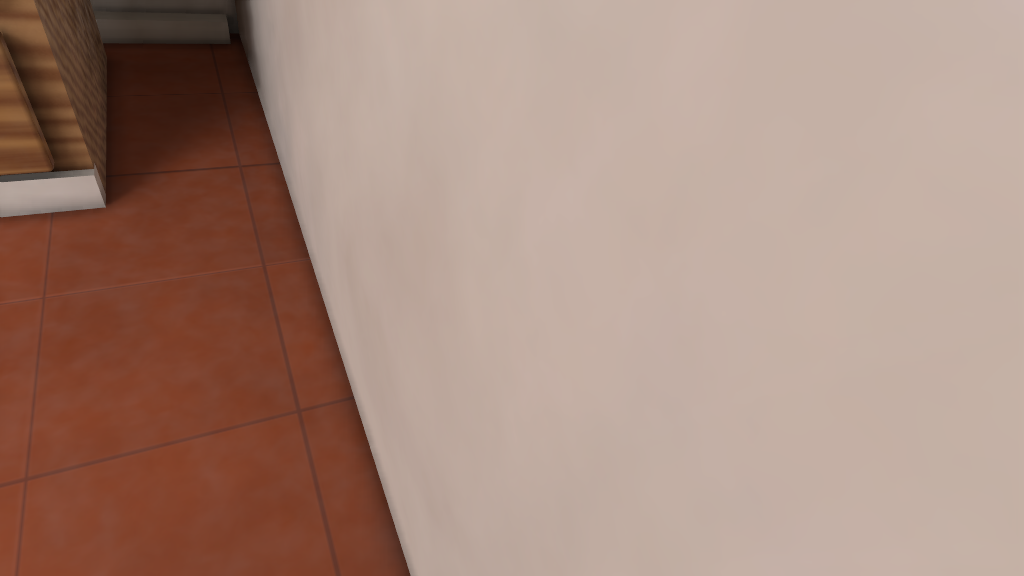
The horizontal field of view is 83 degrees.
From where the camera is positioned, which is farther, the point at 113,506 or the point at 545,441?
the point at 113,506

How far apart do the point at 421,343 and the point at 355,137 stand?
22.7 cm

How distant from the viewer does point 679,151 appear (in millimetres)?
179

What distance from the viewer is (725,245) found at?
0.17 meters

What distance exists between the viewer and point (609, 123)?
0.681 feet

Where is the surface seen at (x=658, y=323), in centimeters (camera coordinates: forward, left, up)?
(20.2, -5.1, -1.2)

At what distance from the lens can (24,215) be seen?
1.01 meters

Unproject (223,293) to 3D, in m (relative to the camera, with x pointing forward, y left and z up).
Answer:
(0.974, 0.485, -0.009)

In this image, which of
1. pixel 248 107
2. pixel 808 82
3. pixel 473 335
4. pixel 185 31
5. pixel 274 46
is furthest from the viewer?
pixel 185 31

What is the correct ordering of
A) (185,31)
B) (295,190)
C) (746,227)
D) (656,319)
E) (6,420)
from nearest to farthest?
(746,227)
(656,319)
(6,420)
(295,190)
(185,31)

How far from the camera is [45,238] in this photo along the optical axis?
0.99m

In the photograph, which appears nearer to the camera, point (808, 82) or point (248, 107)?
point (808, 82)

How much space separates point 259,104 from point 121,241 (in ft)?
1.79

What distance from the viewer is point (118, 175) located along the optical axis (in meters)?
1.14

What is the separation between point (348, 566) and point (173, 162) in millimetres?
920

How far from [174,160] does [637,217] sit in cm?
126.7

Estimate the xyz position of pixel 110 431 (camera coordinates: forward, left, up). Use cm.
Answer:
(77.2, 53.5, -19.1)

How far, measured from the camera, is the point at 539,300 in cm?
28.0

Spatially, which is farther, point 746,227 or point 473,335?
point 473,335

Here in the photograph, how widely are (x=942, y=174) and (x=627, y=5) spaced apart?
0.11m

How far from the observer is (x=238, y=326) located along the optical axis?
0.93m

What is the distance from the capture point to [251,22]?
4.240ft

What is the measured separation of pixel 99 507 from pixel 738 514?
797mm
